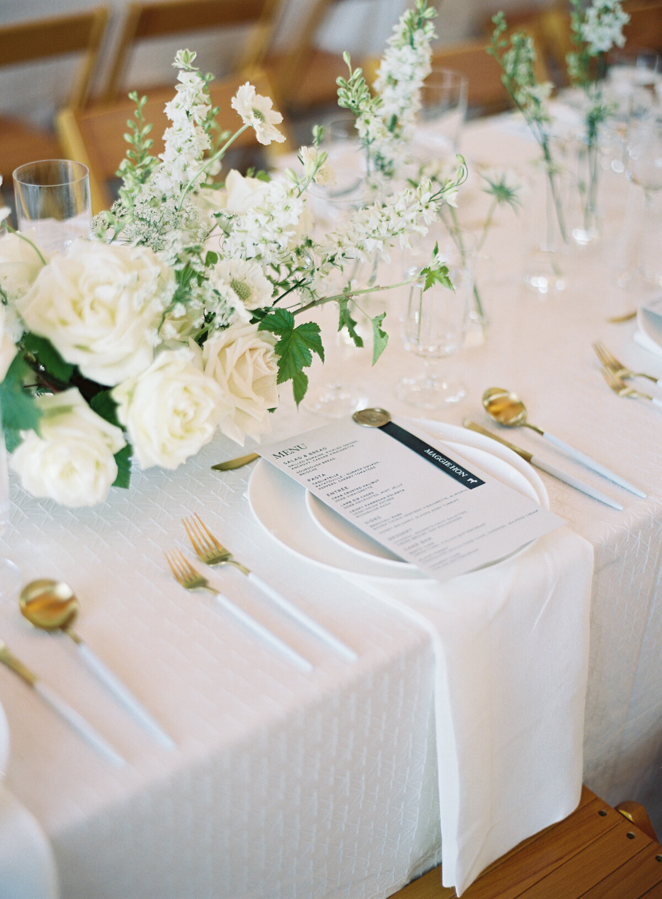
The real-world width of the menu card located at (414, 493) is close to 94 millimeters.
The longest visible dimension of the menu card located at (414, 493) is 236 millimeters.
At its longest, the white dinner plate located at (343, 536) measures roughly 223 millimeters.
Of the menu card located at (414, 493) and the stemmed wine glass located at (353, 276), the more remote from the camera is the stemmed wine glass.
